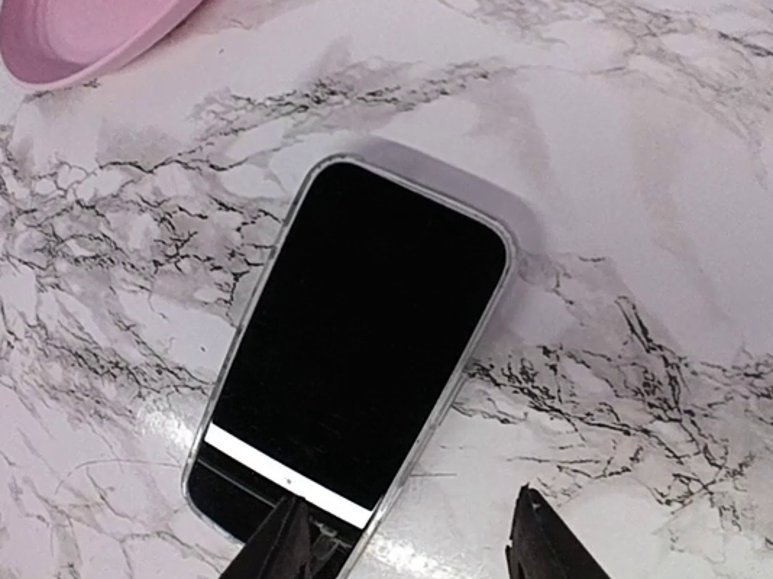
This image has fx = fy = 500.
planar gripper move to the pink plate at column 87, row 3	18 centimeters left, 13 centimeters up
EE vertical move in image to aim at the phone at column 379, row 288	Up
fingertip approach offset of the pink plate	19 centimeters
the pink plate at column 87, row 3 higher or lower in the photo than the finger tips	Higher
